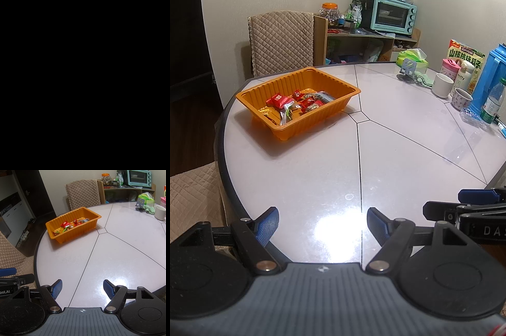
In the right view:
[request] How far is the white cup seen at [441, 85] from the toaster oven seen at [393, 15] (metres)? Reply in plain English.
[reply] Straight-line distance, the white cup seen at [441, 85] to the toaster oven seen at [393, 15]: 1.021 metres.
[request] Let me know the depth of the white cup seen at [441, 85]. In metres, please. Reply in plain English.
[reply] Looking through the camera, the white cup seen at [441, 85] is about 0.654 metres away.
[request] Distance of the toaster oven seen at [393, 15] from the lens (metres)? Reply in plain English.
[reply] The toaster oven seen at [393, 15] has a depth from the camera of 1.151 metres.
[request] From the camera, how far is the spot at [286, 170] (metres)? Reply in plain English.
[reply] In this image, the depth of the spot at [286, 170] is roughly 0.386 metres.
